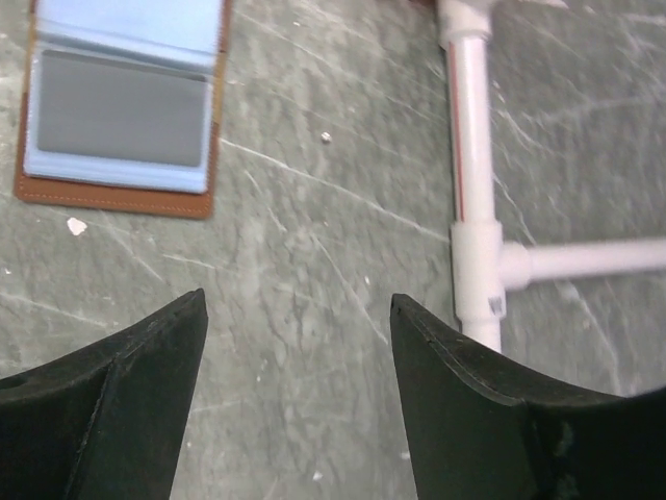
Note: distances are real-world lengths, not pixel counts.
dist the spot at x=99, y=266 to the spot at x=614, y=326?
Around 15.8 inches, point to point.

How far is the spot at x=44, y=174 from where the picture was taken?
It's about 9.1 inches away.

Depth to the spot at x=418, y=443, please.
Its depth is about 4.4 inches.

